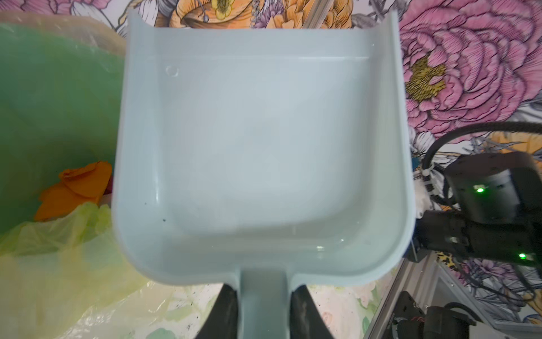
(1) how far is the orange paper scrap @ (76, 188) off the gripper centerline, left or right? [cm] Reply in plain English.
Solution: Centering the tool tip on the orange paper scrap @ (76, 188) calls for a sideways translation of 29.3 centimeters left.
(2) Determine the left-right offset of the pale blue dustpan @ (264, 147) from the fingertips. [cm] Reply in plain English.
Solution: The left/right displacement of the pale blue dustpan @ (264, 147) relative to the tool tip is 0.1 centimeters right.
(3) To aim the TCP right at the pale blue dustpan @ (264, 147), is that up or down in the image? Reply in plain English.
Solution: In image space, the end effector points at the pale blue dustpan @ (264, 147) after moving up.
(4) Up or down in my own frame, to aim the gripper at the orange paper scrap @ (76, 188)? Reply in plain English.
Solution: To aim directly at the orange paper scrap @ (76, 188), the end effector must shift, in its own frame, down.
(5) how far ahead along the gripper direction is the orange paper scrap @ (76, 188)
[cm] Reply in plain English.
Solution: The axial distance from the jaws to the orange paper scrap @ (76, 188) is 19.4 centimeters.
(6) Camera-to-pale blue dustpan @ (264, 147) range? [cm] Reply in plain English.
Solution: In this image, the depth of the pale blue dustpan @ (264, 147) is roughly 10.4 centimeters.
